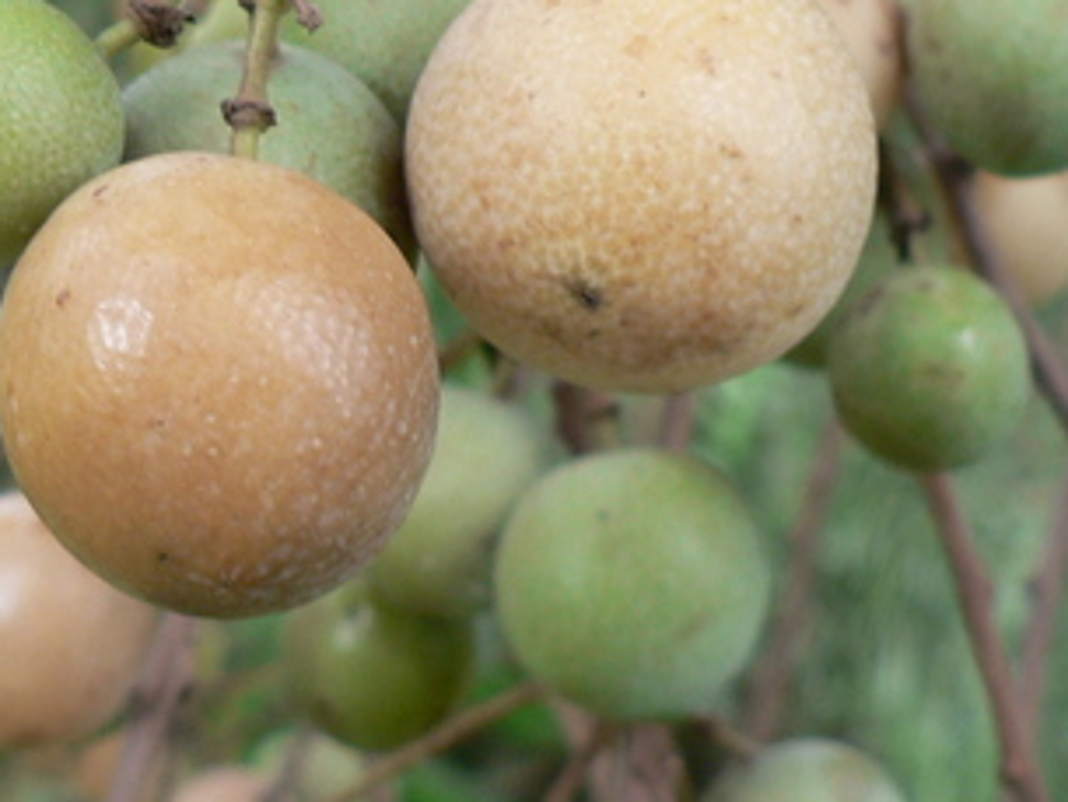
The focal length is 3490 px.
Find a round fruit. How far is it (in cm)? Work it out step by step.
Pixel: (642, 162)
Edge pixels: (411, 183), (877, 141)
Span in pixels = sqrt((877 - 411)^2 + (183 - 141)^2) = 468 px
Physical span: about 2.4 cm
Distance = focal length * physical span / span in pixels = 3490 * 2.4 / 468 = 17.9 cm
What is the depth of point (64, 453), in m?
0.18
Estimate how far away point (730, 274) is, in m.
0.18
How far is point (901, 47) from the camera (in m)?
0.23
